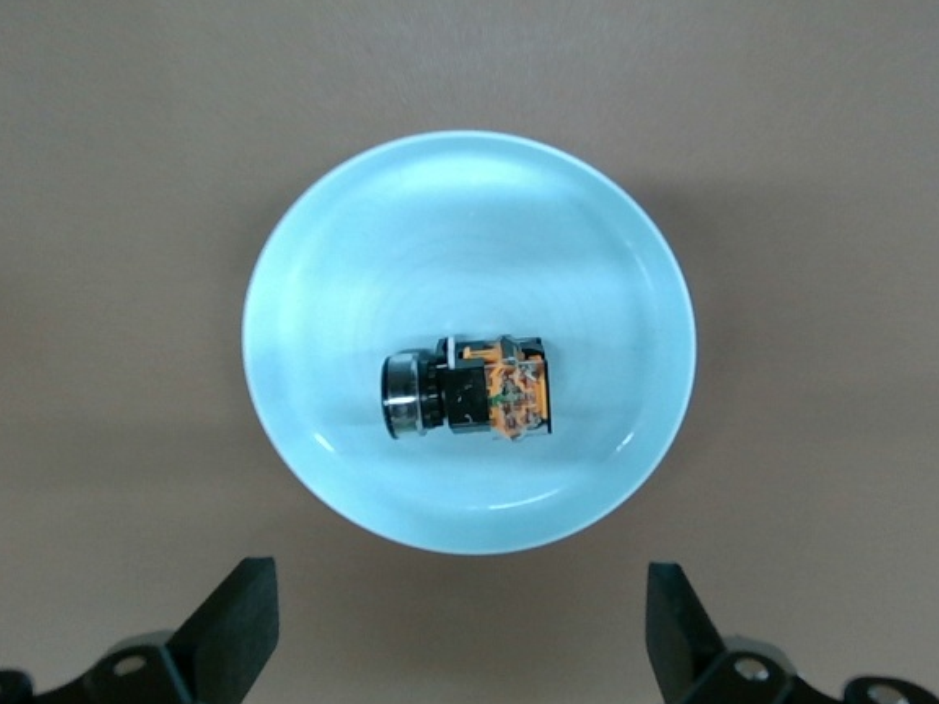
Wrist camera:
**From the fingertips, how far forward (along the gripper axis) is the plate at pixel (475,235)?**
10.9 cm

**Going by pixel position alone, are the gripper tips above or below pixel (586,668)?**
Above

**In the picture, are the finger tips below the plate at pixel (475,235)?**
Yes

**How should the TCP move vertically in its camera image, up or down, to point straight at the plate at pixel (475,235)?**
Up

